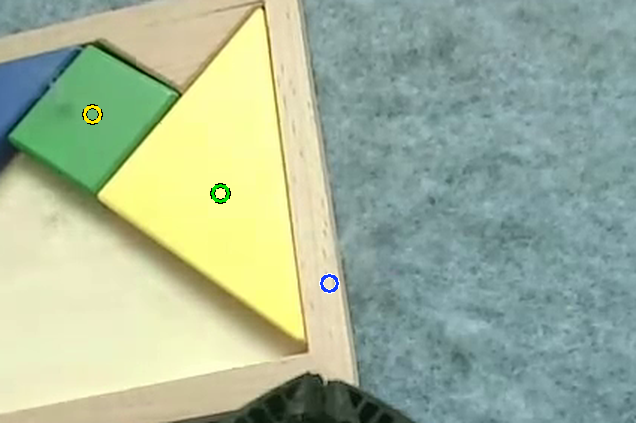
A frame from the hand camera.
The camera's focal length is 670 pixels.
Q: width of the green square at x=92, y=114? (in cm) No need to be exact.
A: 3 cm
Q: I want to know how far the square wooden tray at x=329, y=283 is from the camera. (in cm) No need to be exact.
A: 16 cm
